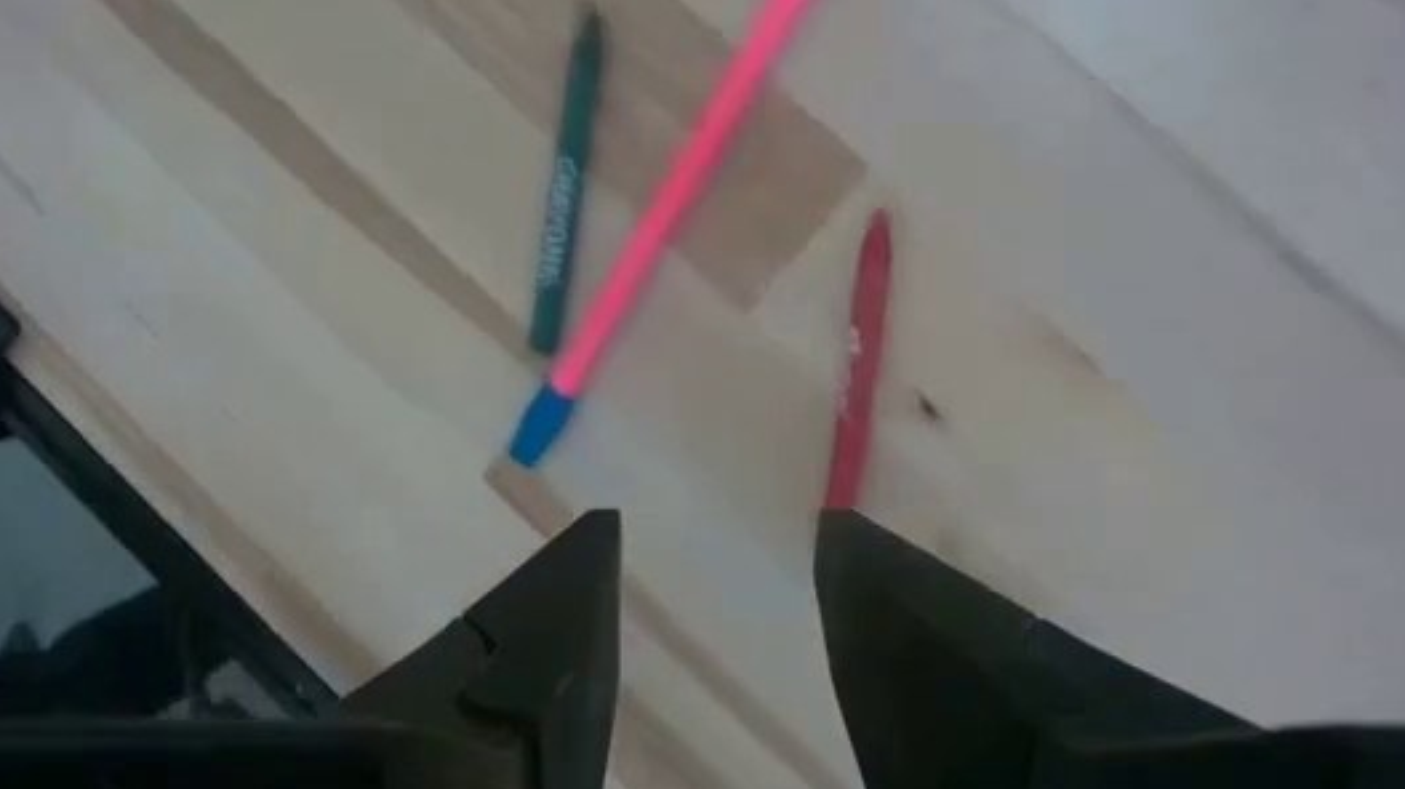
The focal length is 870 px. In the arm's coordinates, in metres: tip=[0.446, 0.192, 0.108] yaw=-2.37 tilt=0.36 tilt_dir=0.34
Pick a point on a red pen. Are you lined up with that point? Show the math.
Red pen: pixel (859, 363)
Spot straight below the gripper: (829, 377)
Gap right in the image ~ 0.008 m
Gap up in the image ~ 0.004 m
Image right, in the arm's axes = (cos(yaw), sin(yaw)) = (cos(-2.37), sin(-2.37)) = (-0.717, -0.697)
Image up, in the arm's axes = (-sin(yaw), cos(yaw)) = (0.697, -0.717)
Move = gap right * image right + gap up * image up = 0.008 * (-0.717, -0.697) + 0.004 * (0.697, -0.717) = (-0.003, -0.008) m
New position = tip + move = (0.446, 0.192) + (-0.003, -0.008) = (0.443, 0.184) m
Length of the move = sqrt((-0.003)**2 + (-0.008)**2) = 0.009 m
Lined up (within 0.02 m)? 0.009 < 0.02, so yes
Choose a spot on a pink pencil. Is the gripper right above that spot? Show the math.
Pink pencil: pixel (691, 177)
Spot straight below the gripper: (829, 377)
Gap right in the image ~ -0.035 m
Gap up in the image ~ 0.049 m
Image right, in the arm's axes = (cos(yaw), sin(yaw)) = (cos(-2.37), sin(-2.37)) = (-0.717, -0.697)
Image up, in the arm's axes = (-sin(yaw), cos(yaw)) = (0.697, -0.717)
Move = gap right * image right + gap up * image up = -0.035 * (-0.717, -0.697) + 0.049 * (0.697, -0.717) = (0.059, -0.011) m
New position = tip + move = (0.446, 0.192) + (0.059, -0.011) = (0.505, 0.181) m
Length of the move = sqrt(0.059**2 + (-0.011)**2) = 0.060 m
Lined up (within 0.02 m)? 0.060 >= 0.02, so no
